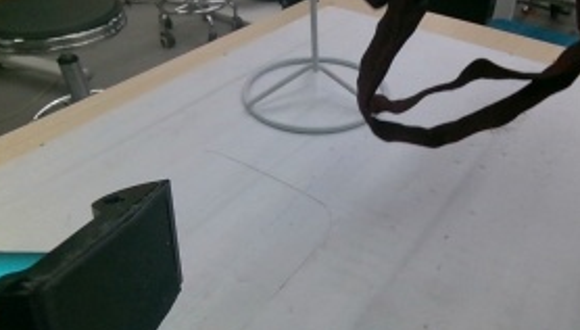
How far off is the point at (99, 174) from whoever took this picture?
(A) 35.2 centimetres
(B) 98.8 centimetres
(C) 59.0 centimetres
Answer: (A)
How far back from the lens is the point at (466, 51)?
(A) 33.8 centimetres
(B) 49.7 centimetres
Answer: (B)
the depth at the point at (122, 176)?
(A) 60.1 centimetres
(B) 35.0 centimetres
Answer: (B)
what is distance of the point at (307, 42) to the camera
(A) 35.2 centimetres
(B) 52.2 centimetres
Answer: (B)
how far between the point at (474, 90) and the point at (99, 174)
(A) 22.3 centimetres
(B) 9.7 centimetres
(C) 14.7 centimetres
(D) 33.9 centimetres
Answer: (D)
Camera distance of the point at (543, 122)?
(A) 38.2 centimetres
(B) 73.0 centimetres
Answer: (A)
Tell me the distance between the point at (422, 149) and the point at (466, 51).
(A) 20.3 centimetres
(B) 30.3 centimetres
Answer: (A)
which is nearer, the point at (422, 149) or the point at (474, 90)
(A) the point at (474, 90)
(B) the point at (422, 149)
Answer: (B)
